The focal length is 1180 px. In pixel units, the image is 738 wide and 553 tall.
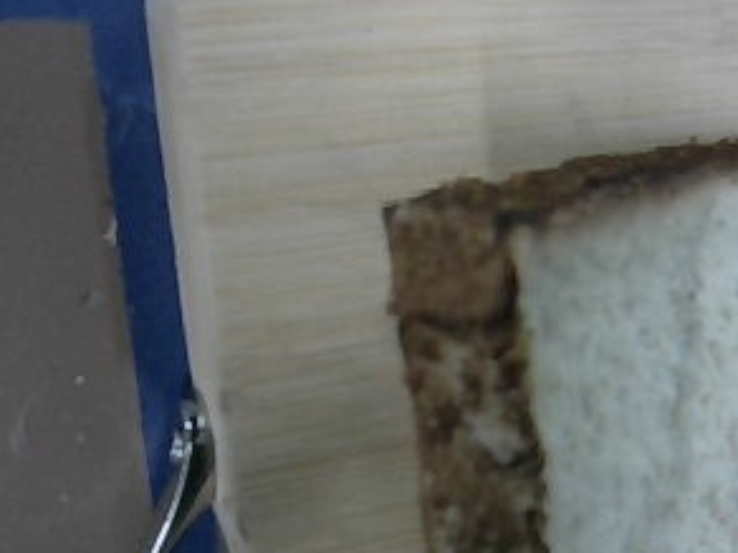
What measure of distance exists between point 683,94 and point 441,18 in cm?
4.4

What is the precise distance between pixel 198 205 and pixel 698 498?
0.08 m

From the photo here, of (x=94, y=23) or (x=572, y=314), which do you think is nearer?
(x=572, y=314)

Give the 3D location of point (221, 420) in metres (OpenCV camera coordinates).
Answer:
(-0.022, 0.022, 0.176)

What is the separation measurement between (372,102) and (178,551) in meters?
0.08

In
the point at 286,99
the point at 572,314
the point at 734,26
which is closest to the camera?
the point at 572,314

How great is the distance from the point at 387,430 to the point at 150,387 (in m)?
0.04

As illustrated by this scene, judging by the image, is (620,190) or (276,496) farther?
(276,496)

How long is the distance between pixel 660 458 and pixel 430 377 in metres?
0.04

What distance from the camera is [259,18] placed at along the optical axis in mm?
169

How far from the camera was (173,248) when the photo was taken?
184 mm

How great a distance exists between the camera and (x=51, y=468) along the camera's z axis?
0.18 metres

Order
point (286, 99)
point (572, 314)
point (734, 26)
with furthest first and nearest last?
point (734, 26) > point (286, 99) > point (572, 314)

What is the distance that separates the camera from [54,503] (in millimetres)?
183

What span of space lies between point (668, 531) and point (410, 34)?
82mm

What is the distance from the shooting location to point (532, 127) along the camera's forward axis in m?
0.18

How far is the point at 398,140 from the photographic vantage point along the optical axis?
178 mm

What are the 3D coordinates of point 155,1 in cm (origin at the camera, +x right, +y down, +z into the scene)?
(-3.0, -3.9, 17.2)

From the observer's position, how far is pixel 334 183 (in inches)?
6.93

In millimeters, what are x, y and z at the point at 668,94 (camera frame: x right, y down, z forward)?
(49, -29, 192)

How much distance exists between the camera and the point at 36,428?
0.18 meters

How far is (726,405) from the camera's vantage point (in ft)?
0.56

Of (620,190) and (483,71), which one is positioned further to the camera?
(483,71)
